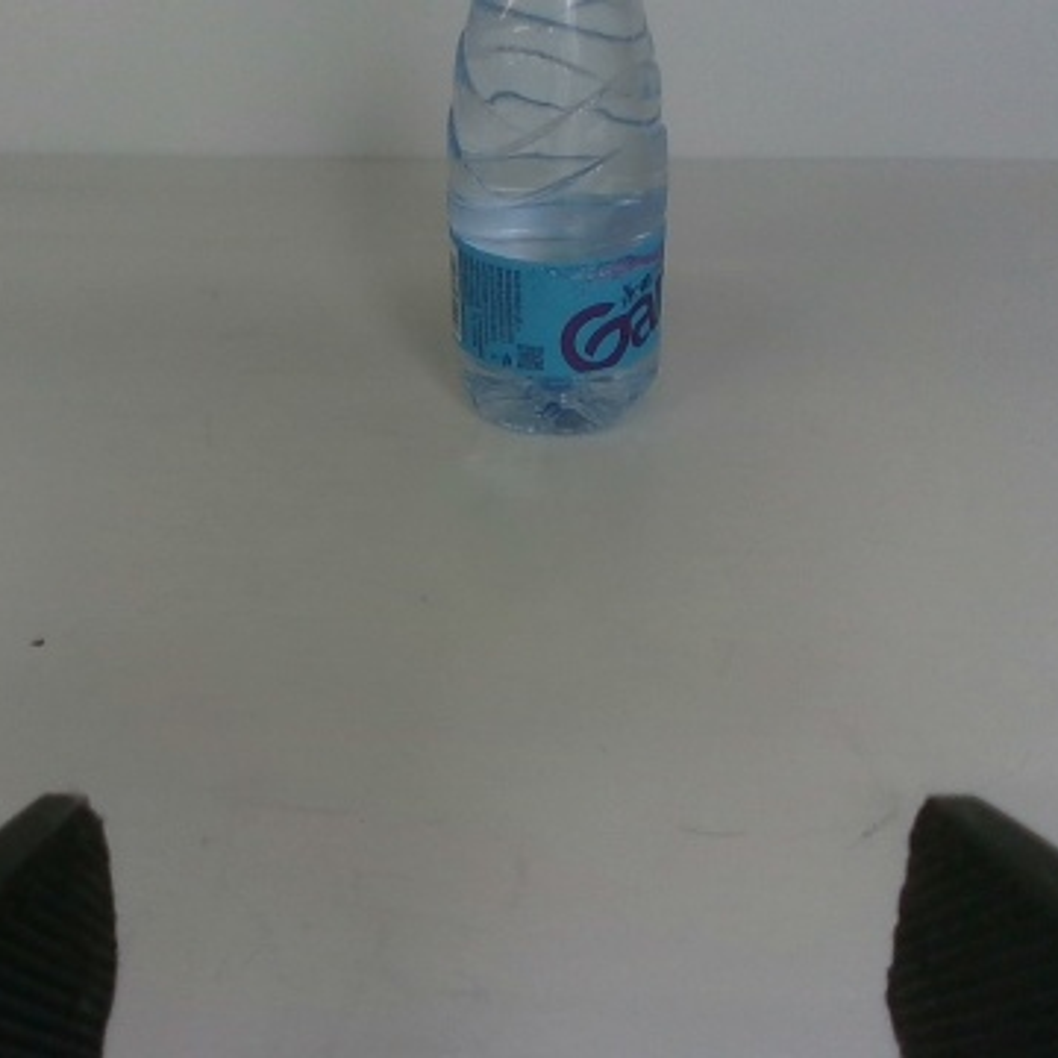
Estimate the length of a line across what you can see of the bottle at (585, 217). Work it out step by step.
Actual size: about 6.4 cm
Opposite edges: (451, 217), (662, 217)
Size in pixels = 662 - 451 = 211 px
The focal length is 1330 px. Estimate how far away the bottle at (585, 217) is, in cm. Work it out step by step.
Distance = focal length * actual size / size in pixels = 1330 * 6.4 / 211 = 40.3 cm
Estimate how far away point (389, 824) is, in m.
0.300
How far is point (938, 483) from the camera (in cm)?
39.5
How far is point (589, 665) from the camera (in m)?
0.339
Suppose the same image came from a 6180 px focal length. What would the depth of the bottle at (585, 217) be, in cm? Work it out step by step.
Distance = focal length * actual size / size in pixels = 6180 * 6.4 / 211 = 187.5 cm
